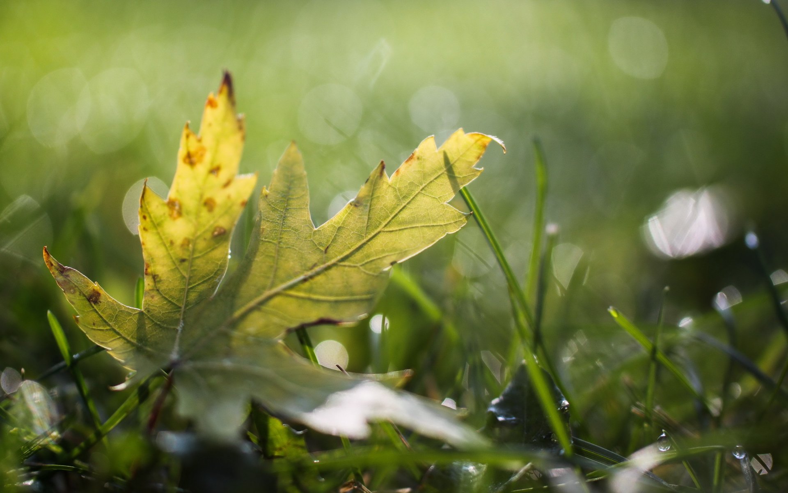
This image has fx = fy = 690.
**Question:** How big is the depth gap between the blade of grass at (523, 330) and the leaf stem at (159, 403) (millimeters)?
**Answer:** 40

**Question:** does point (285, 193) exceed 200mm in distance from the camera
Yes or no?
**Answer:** no

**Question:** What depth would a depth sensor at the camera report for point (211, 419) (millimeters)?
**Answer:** 95

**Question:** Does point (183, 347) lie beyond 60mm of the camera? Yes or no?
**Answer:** yes

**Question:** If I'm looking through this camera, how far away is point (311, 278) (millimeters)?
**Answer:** 114

